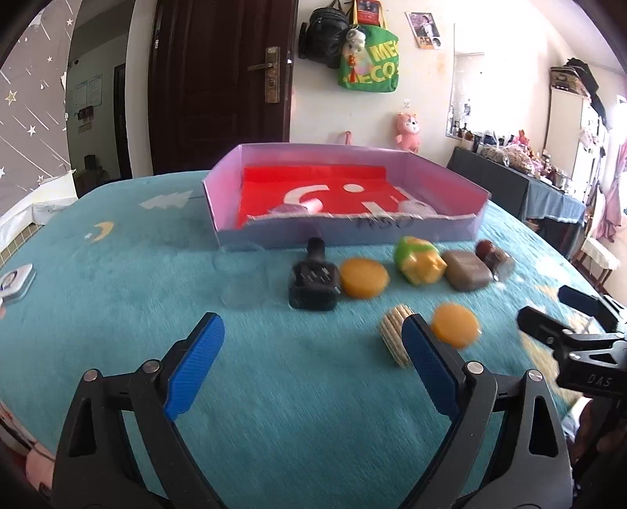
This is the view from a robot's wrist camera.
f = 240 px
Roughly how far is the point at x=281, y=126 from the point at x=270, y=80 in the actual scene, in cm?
21.3 centimetres.

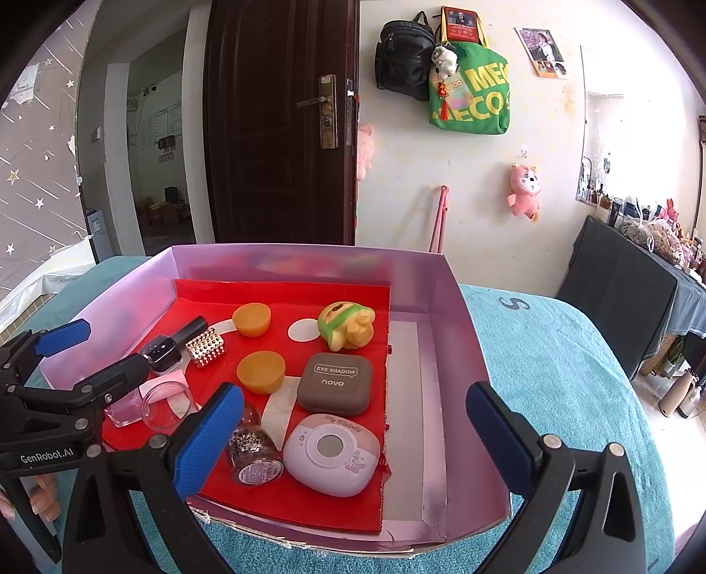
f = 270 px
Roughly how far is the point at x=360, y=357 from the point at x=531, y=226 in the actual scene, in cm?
123.8 centimetres.

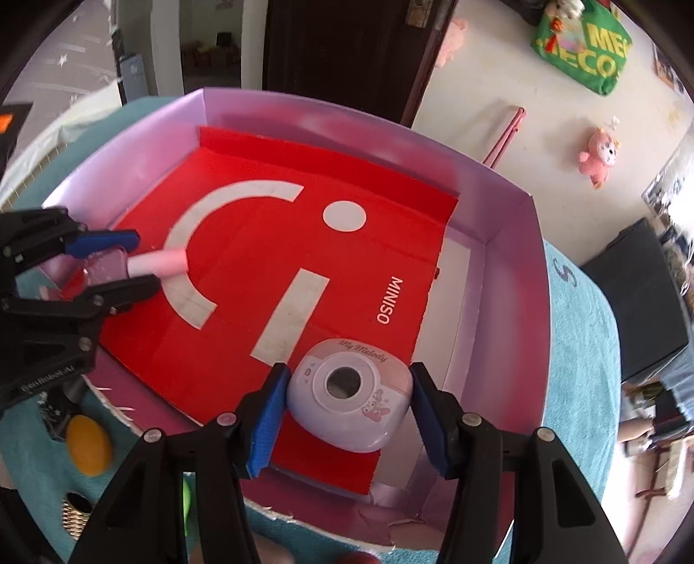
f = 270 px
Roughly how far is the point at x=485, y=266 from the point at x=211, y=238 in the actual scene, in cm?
21.3 centimetres.

